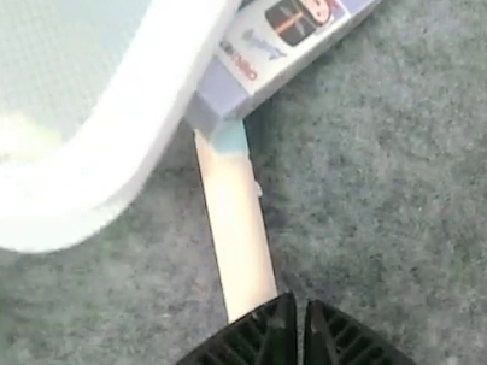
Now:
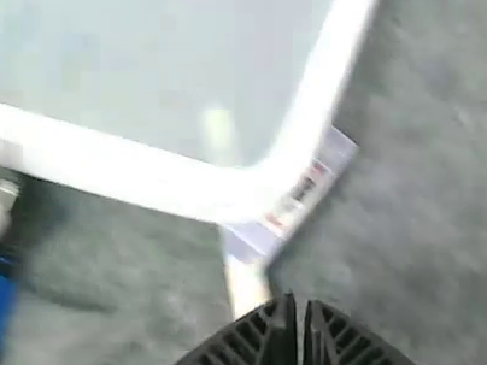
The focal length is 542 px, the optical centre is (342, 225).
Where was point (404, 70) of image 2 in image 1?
out of view
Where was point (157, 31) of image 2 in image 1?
out of view
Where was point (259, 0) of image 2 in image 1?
out of view
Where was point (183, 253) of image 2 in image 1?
hidden
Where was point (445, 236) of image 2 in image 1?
out of view
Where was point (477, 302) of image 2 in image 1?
out of view
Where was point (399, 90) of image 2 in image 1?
out of view
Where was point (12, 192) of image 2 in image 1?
out of view
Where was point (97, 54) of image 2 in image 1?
out of view
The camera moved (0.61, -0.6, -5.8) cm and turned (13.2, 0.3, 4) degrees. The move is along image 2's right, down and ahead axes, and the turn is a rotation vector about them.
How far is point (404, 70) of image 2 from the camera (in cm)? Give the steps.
Same point in image 1: out of view, so can't triangulate
Depth ≈ 23.7 cm
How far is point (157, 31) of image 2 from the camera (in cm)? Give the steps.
Same point in image 1: out of view, so can't triangulate
Depth ≈ 23.3 cm
